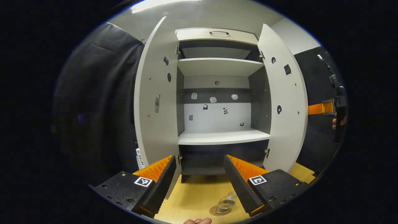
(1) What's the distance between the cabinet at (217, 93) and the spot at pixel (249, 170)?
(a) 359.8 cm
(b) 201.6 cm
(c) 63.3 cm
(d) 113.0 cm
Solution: c
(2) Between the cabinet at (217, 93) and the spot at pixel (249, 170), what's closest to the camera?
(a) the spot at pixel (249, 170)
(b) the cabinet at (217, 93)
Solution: a
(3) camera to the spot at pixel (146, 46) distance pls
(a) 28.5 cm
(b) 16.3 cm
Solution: b
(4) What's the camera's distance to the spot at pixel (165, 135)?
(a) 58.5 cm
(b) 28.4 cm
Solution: b
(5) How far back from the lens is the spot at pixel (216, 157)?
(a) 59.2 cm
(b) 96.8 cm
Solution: a
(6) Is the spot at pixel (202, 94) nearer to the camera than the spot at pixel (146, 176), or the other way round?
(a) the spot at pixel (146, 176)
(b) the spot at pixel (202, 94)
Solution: a
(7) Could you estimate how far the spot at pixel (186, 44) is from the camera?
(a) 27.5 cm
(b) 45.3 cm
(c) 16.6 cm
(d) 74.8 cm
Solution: b
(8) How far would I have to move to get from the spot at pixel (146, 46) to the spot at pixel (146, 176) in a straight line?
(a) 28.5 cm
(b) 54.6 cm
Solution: a
